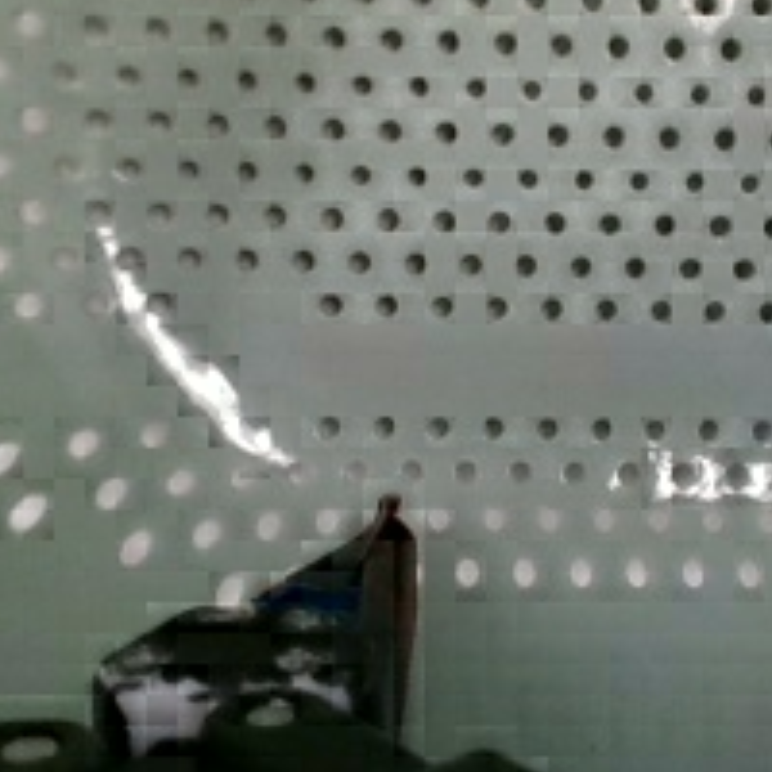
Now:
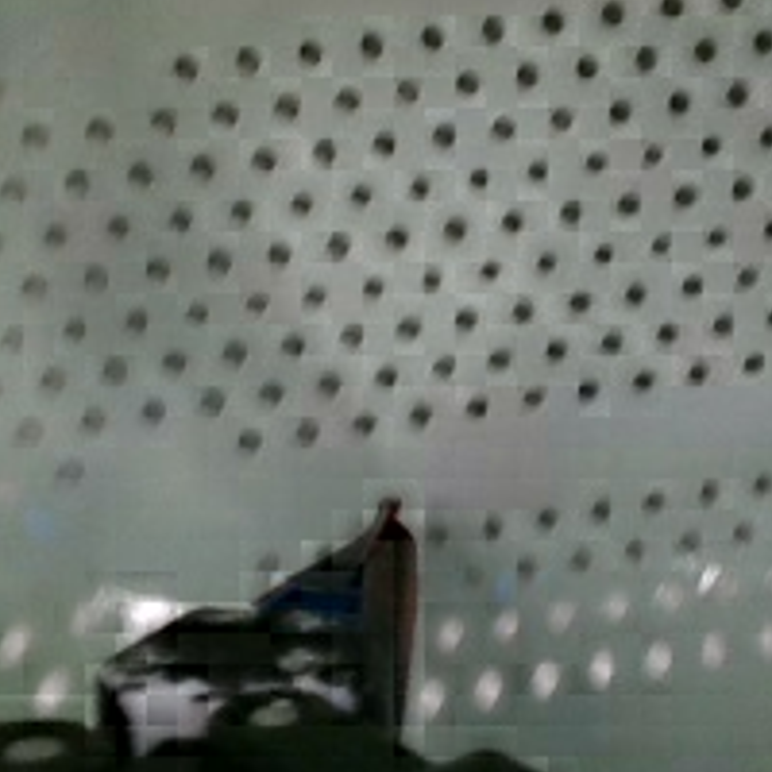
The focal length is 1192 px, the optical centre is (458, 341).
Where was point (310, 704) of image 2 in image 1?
on the gripper
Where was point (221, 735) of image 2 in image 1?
on the gripper
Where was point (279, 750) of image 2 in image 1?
on the gripper
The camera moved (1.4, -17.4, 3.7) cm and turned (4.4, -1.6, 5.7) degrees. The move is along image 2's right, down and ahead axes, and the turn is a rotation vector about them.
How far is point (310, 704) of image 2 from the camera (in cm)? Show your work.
Match in image 1: it moves with the camera, so can't triangulate
Depth by eye ≈ 10.4 cm
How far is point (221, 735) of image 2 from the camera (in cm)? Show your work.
Match in image 1: it moves with the camera, so can't triangulate
Depth by eye ≈ 10.2 cm
